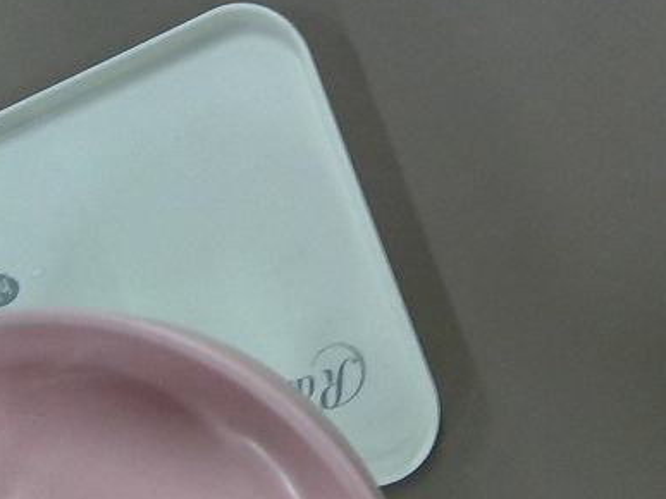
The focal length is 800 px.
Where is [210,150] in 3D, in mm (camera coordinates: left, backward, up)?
(56, -367, 46)

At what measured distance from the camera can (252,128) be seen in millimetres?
360

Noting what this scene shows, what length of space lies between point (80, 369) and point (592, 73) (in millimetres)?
226

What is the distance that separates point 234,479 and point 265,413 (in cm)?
1.9

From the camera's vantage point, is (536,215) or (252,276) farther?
(252,276)

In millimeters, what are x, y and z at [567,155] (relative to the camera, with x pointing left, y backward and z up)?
(-95, -321, 38)

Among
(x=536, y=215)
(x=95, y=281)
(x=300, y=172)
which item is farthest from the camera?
(x=95, y=281)

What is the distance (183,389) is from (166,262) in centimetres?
18.5

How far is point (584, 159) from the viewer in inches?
12.57

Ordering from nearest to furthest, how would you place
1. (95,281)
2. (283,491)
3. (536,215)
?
(283,491) → (536,215) → (95,281)

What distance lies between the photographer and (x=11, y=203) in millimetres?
404

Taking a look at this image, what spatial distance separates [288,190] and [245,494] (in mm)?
179

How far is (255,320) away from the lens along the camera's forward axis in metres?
0.369

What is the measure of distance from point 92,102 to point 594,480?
0.285 meters

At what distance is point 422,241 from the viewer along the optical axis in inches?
13.51

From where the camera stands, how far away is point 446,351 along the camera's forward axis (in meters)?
0.345

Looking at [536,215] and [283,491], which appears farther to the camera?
[536,215]

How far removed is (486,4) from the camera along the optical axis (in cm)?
32.4

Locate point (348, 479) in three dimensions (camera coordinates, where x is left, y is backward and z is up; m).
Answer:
(-0.004, -0.188, -0.054)

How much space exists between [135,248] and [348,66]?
13.5 centimetres

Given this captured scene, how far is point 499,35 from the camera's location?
0.324 meters

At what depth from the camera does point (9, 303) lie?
41.1 cm
